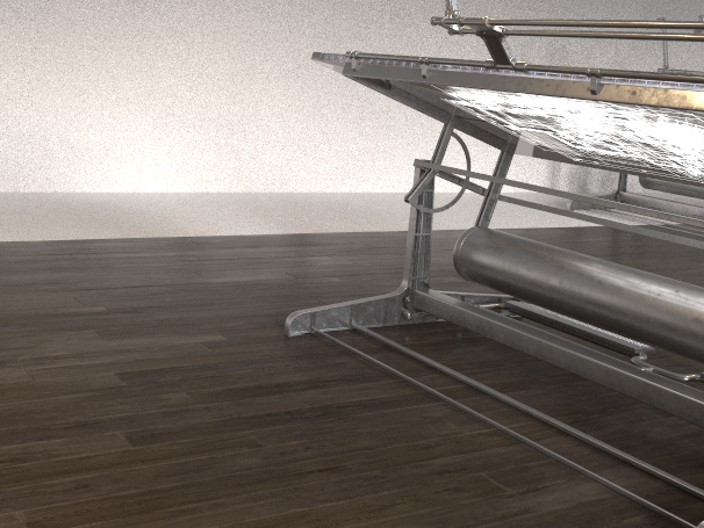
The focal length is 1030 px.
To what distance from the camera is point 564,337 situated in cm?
358

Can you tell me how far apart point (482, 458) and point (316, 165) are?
15.9 feet

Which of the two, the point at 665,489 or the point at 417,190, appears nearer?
the point at 665,489

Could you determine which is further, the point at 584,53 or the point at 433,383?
the point at 584,53

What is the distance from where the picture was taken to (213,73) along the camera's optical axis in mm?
6572

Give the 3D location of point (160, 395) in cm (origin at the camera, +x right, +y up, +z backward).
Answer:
(-49, -34, -273)

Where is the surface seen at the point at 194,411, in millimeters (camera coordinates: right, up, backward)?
(-389, -366, -2618)

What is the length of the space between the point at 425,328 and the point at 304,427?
110 cm

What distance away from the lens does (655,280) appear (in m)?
2.83

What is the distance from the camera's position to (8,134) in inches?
238

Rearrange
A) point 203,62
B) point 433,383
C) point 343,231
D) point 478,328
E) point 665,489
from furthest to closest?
1. point 203,62
2. point 343,231
3. point 478,328
4. point 433,383
5. point 665,489

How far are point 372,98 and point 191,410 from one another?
484 cm

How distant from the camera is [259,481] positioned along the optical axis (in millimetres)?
2213

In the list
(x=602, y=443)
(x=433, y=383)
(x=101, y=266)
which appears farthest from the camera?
(x=101, y=266)

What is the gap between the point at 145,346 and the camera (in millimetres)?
3157

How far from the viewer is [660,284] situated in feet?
9.18

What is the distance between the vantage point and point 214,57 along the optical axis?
258 inches

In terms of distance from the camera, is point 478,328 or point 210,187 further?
point 210,187

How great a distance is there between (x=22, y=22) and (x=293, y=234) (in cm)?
208

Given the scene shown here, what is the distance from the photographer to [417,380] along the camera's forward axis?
298cm

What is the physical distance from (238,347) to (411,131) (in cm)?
444

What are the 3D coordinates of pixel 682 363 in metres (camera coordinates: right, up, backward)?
(1.09, -0.33, -3.32)

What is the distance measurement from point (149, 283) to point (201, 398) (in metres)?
1.35
